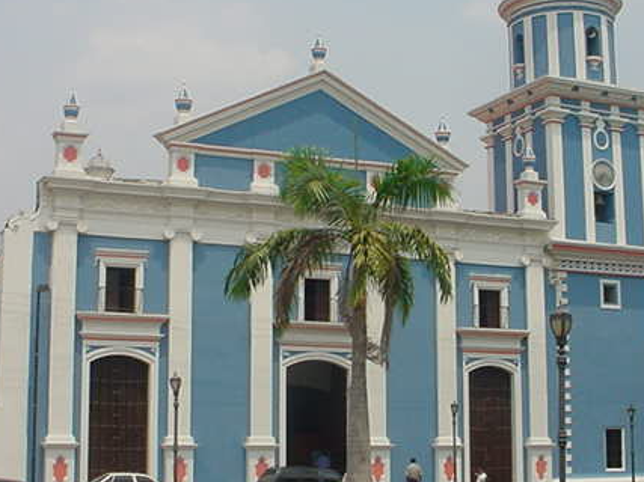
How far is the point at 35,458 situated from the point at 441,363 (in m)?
13.4

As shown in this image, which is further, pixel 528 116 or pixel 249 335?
pixel 528 116

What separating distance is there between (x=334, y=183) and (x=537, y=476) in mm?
22720

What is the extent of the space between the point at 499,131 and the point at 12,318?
66.8ft

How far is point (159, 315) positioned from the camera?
115ft

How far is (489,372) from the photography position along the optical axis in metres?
39.7

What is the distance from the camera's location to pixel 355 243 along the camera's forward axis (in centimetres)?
1920

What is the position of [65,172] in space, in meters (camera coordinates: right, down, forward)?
(-7.58, -2.03, 34.54)

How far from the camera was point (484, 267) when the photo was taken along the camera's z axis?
40.1m

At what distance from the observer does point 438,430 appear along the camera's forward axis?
3825 centimetres

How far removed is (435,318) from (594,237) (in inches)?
288

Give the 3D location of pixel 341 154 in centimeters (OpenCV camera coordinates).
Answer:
(64, -284, 3829)

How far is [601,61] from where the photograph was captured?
141 ft

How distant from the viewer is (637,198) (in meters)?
43.2

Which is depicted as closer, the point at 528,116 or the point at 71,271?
the point at 71,271

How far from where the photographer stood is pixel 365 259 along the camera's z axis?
62.1 feet

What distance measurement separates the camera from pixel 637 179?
4329 cm

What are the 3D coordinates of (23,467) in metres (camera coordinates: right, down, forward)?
(-8.45, 6.43, 33.05)

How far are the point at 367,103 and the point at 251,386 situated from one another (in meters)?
10.1

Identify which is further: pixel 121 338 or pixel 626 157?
pixel 626 157

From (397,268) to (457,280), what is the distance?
20.4 m
